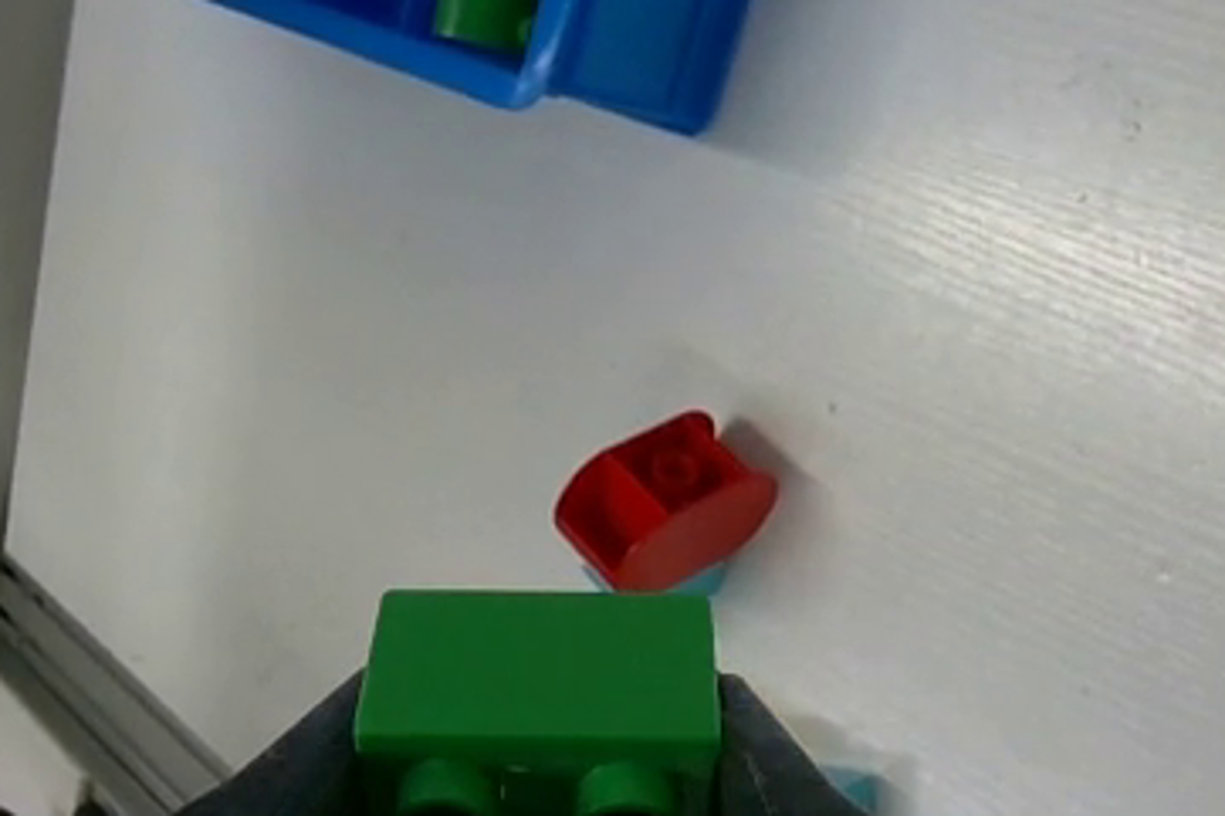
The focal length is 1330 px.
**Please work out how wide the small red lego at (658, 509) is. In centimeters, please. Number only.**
5.5

